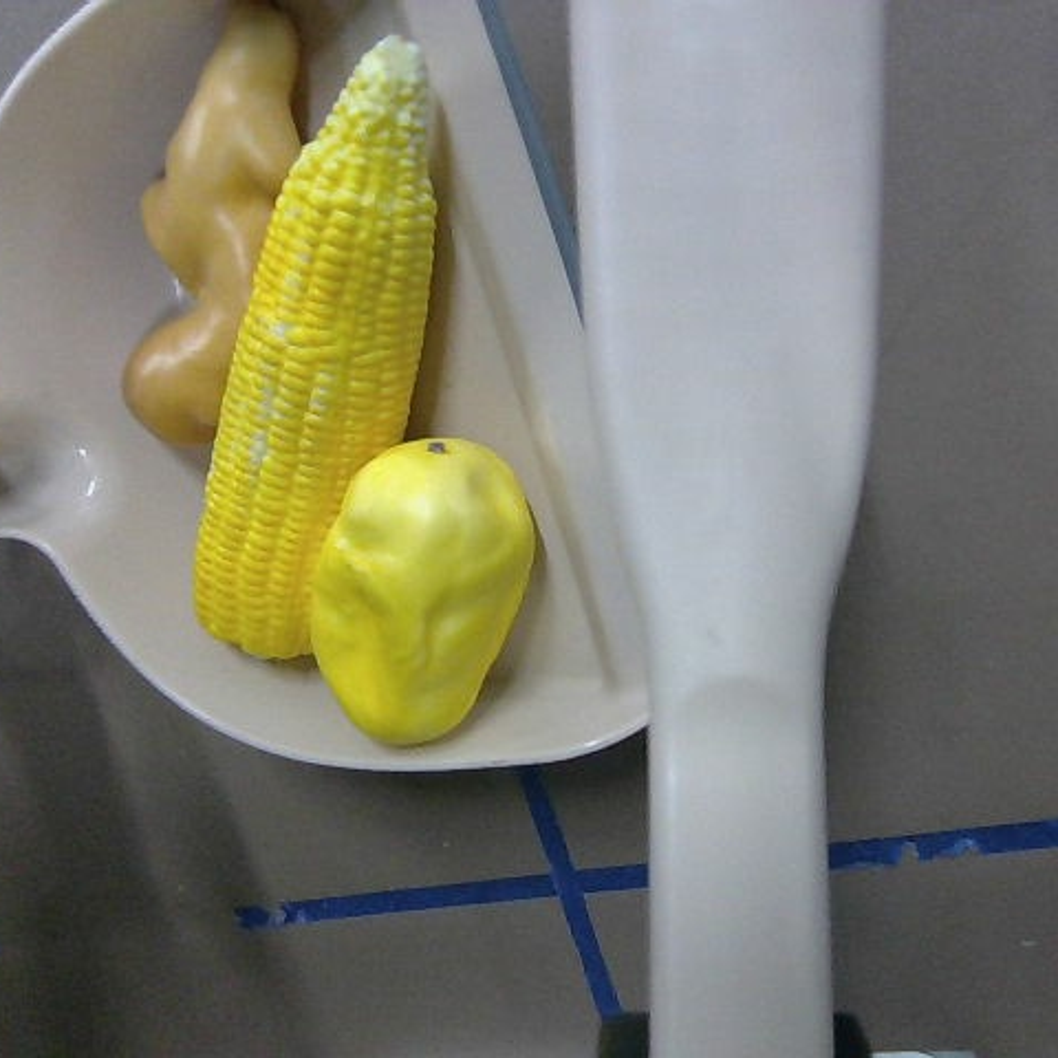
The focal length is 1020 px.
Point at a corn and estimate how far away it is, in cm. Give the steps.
Pixel: (325, 358)
Opposite edges: (242, 327), (416, 367)
Size in pixels = sqrt((416 - 242)^2 + (367 - 327)^2) = 179 px
Physical size: about 4.9 cm
Distance = focal length * physical size / size in pixels = 1020 * 4.9 / 179 = 27.9 cm
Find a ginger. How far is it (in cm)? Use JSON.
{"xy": [232, 148], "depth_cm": 28.7}
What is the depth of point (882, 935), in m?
0.352
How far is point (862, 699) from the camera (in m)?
0.331
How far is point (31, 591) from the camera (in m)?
0.414
